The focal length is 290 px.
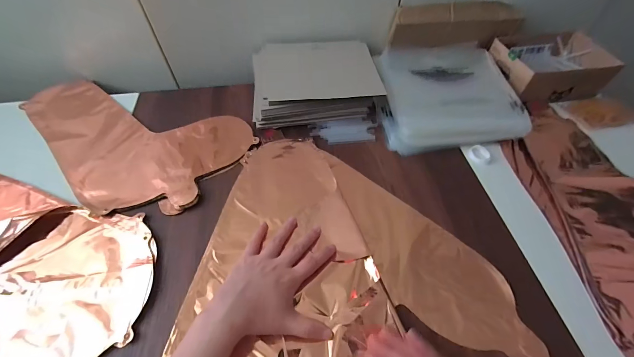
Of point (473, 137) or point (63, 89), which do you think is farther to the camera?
point (63, 89)

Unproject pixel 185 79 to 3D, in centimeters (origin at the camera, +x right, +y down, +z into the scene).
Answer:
(-28.0, -21.0, 60.6)

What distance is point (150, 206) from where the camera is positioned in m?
0.40

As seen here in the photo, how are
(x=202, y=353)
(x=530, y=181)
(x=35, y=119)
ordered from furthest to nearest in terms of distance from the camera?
(x=35, y=119) → (x=530, y=181) → (x=202, y=353)

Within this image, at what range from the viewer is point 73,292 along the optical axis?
32.9cm

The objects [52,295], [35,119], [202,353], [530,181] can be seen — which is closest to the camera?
[202,353]

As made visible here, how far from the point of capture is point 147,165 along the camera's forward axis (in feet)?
1.47

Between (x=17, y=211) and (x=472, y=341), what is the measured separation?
60.2 centimetres

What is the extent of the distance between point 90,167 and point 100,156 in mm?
24

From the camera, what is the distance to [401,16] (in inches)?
20.59

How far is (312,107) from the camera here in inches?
19.20

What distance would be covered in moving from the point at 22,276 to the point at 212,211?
22.3 cm

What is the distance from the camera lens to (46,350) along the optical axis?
29.9 centimetres

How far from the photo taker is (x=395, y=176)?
440 millimetres

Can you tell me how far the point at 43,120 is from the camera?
51.1cm

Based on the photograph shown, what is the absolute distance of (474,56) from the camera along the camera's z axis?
55.1 centimetres

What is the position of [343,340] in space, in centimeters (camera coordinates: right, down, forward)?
(2.8, 17.4, 30.7)

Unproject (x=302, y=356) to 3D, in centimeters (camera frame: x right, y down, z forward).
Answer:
(-1.5, 18.7, 30.0)

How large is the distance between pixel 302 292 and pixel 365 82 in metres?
0.36

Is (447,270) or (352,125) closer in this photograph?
(447,270)

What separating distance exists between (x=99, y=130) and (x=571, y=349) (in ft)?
2.40

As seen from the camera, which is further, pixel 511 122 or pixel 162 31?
pixel 162 31

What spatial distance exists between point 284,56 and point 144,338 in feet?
1.59
